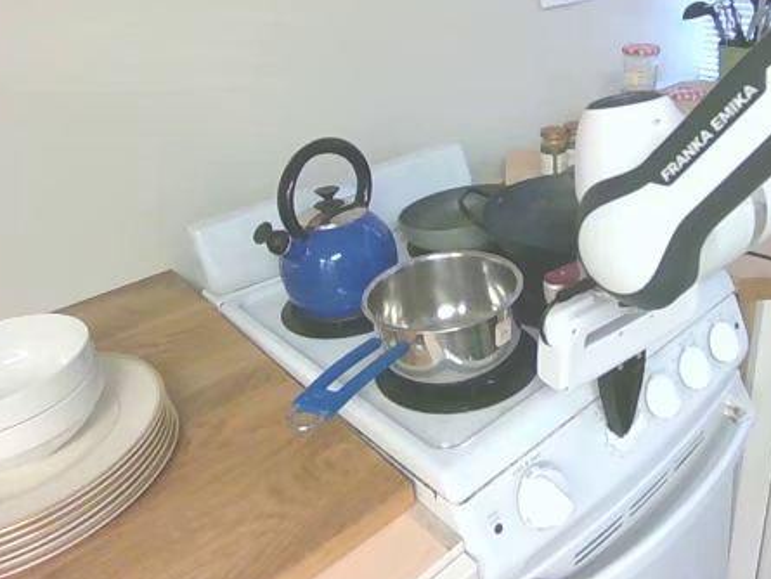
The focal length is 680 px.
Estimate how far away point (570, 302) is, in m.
0.60
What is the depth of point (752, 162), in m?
0.40
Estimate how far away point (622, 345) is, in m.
0.64
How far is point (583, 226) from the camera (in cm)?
49.3
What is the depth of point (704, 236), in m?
0.45
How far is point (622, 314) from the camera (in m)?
0.64
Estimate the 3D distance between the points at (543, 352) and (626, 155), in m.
0.19
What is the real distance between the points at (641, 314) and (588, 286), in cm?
7.8
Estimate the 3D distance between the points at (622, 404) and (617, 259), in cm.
27.0
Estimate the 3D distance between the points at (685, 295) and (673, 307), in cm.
2.0
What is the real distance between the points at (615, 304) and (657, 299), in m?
0.15
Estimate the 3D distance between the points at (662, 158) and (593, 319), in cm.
21.4
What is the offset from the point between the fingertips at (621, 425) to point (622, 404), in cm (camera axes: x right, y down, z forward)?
-0.4, -2.9, -2.6
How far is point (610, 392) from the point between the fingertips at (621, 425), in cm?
5.4
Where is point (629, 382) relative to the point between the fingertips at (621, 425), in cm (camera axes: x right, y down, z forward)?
0.3, -5.2, -2.6
